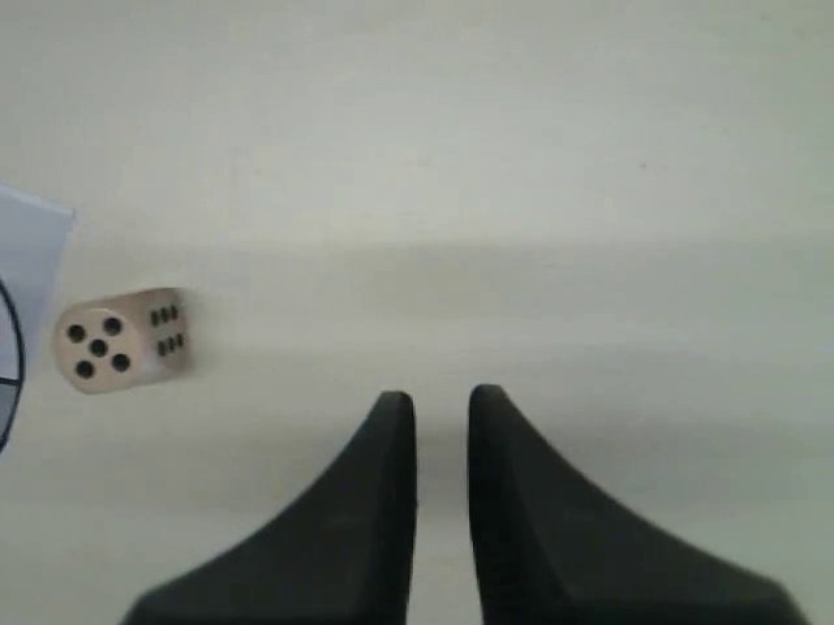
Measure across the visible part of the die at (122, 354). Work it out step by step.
True size ≈ 2.8 cm
Edge pixels: (112, 297), (129, 387)
Apparent size = √((129 − 112)² + (387 − 297)²) = 92 px
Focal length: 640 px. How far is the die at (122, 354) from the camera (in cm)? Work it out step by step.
Distance = focal length × true size / apparent size = 640 × 2.8 / 92 = 19.5 cm
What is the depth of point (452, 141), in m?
0.211
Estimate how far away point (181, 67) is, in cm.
21.5
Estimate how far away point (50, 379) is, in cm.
22.6
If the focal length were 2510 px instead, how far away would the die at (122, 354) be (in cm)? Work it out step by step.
Distance = focal length × true size / apparent size = 2510 × 2.8 / 92 = 76.4 cm
